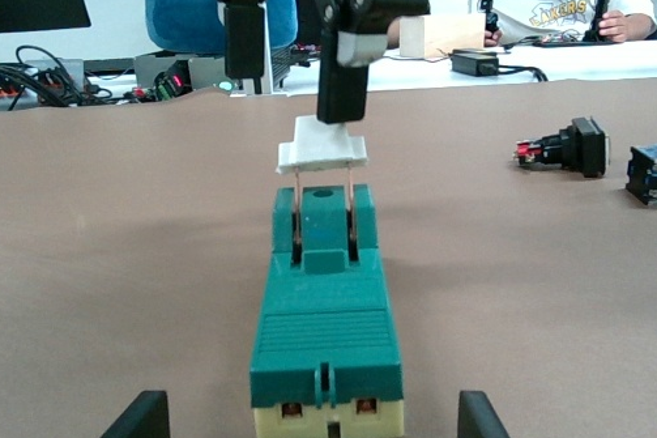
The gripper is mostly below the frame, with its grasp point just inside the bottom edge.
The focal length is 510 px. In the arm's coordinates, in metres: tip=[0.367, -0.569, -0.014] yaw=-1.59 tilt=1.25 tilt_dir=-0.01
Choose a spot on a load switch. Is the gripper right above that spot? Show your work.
Load switch: pixel (325, 318)
Where the gripper would land: (313, 422)
Offset right in the image: about 0.006 m
Offset up in the image: about 0.007 m
Image right, in the arm's axes = (cos(yaw), sin(yaw)) = (cos(-1.59), sin(-1.59)) = (-0.019, -1.000)
Image up, in the arm's axes = (-sin(yaw), cos(yaw)) = (1.000, -0.019)
Move = offset right * image right + offset up * image up = 0.006 * (-0.019, -1.000) + 0.007 * (1.000, -0.019) = (0.007, -0.006) m
New position = tip + move = (0.367, -0.569) + (0.007, -0.006) = (0.374, -0.575) m
Length of the move = sqrt(0.007^2 + (-0.006)^2) = 0.009 m
Lined up (within 0.02 m)? 0.009 < 0.02, so yes
